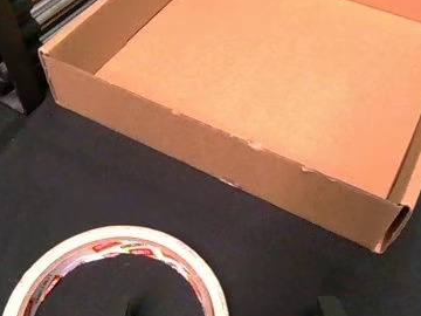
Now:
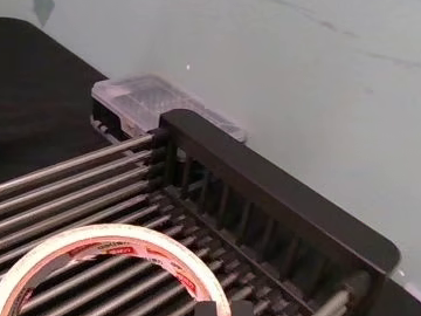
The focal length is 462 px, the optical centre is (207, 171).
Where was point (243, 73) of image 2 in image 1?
out of view
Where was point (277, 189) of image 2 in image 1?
out of view
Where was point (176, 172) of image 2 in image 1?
out of view
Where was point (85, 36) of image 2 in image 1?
out of view
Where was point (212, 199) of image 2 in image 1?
out of view
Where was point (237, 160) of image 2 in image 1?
out of view
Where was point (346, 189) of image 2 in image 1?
out of view
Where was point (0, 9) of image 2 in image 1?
out of view
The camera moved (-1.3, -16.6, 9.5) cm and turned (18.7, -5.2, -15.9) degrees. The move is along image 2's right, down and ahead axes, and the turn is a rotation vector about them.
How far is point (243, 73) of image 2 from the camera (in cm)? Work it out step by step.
Match in image 1: out of view, so can't triangulate
Depth by eye: about 45.4 cm
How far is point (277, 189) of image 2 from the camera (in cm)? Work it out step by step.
Match in image 1: out of view, so can't triangulate
Depth by eye: about 32.3 cm
